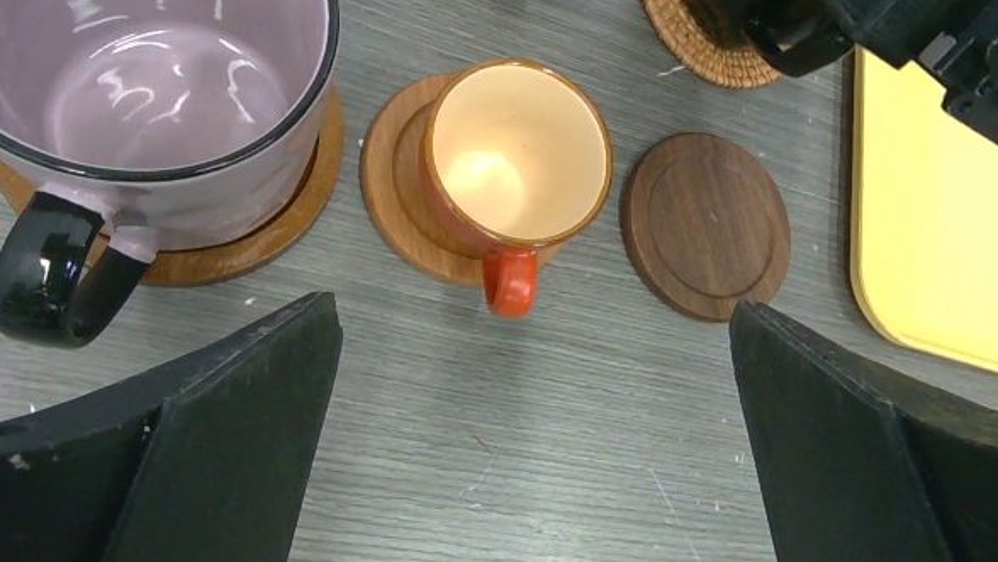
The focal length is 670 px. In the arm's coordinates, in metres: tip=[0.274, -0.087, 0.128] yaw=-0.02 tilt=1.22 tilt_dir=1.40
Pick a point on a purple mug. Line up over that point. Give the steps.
Purple mug: at (153, 46)
Spot straight below the gripper: (418, 363)
Gap right in the image ≈ -0.101 m
Gap up in the image ≈ 0.094 m
Image right, in the arm's axes = (cos(yaw), sin(yaw)) = (cos(-0.02), sin(-0.02)) = (1.000, -0.020)
Image up, in the arm's axes = (-sin(yaw), cos(yaw)) = (0.020, 1.000)
Move = gap right · image right + gap up · image up = -0.101 · (1.000, -0.020) + 0.094 · (0.020, 1.000) = (-0.099, 0.096) m
Target = tip + move = (0.274, -0.087) + (-0.099, 0.096) = (0.175, 0.009) m
Length of the move = √((-0.099)² + 0.096²) = 0.138 m
Lined up before the move (within 0.02 m)? 0.138 ≥ 0.02, so no
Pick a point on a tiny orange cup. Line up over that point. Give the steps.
Tiny orange cup: at (515, 157)
Spot straight below the gripper: (418, 363)
Gap right in the image ≈ 0.014 m
Gap up in the image ≈ 0.060 m
Image right, in the arm's axes = (cos(yaw), sin(yaw)) = (cos(-0.02), sin(-0.02)) = (1.000, -0.020)
Image up, in the arm's axes = (-sin(yaw), cos(yaw)) = (0.020, 1.000)
Move = gap right · image right + gap up · image up = 0.014 · (1.000, -0.020) + 0.060 · (0.020, 1.000) = (0.015, 0.060) m
Target = tip + move = (0.274, -0.087) + (0.015, 0.060) = (0.289, -0.027) m
Length of the move = √(0.015² + 0.060²) = 0.062 m
Lined up before the move (within 0.02 m)? 0.062 ≥ 0.02, so no
